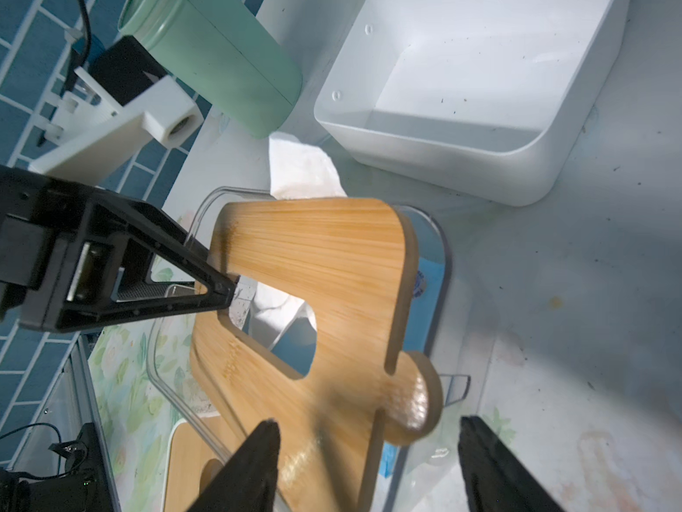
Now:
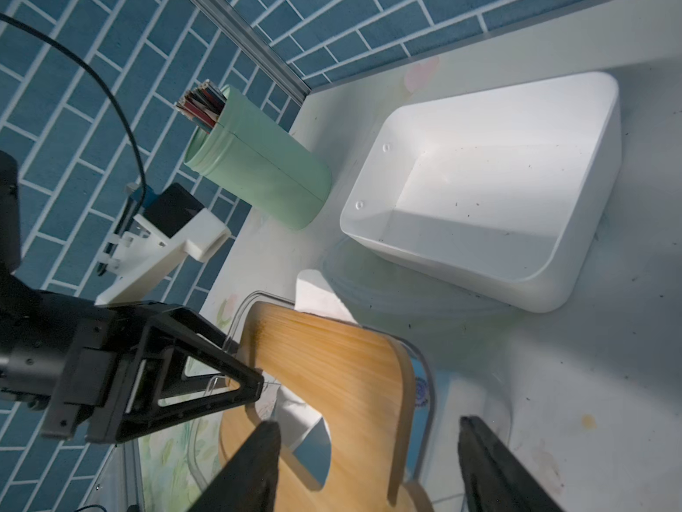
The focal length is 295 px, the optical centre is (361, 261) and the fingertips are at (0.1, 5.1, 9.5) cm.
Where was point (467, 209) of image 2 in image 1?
[453, 106]
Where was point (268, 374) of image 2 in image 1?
[241, 277]
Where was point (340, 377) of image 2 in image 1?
[327, 256]
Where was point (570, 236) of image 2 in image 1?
[565, 111]
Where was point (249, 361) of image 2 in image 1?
[221, 267]
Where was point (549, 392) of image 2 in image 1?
[522, 280]
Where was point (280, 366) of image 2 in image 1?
[254, 264]
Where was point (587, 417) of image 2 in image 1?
[555, 299]
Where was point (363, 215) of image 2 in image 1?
[340, 110]
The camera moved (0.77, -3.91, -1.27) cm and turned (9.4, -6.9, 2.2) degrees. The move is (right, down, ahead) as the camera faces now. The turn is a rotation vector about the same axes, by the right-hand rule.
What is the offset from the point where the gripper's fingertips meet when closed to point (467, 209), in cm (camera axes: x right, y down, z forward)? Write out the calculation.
Match in image 1: (453, 106)
Lens distortion: small, but non-square pixels can throw off triangulation
Depth by eye ≈ 26.5 cm
Right of the camera ≈ 9.5 cm
Down from the camera ≈ -4.3 cm
From the fingertips = (right, down, depth) − fingertips = (9.5, -4.3, 26.5) − (0.1, 5.1, 9.5) = (9.4, -9.4, 17.0) cm
Would the fingertips close on that exact spot? no
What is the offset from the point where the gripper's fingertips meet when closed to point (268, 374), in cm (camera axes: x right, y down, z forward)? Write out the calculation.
Match in image 1: (241, 277)
Lens distortion: small, but non-square pixels can throw off triangulation
Depth by eye ≈ 20.6 cm
Right of the camera ≈ -6.5 cm
Down from the camera ≈ 7.4 cm
From the fingertips = (right, down, depth) − fingertips = (-6.5, 7.4, 20.6) − (0.1, 5.1, 9.5) = (-6.6, 2.3, 11.1) cm
Would the fingertips close on that exact spot? no
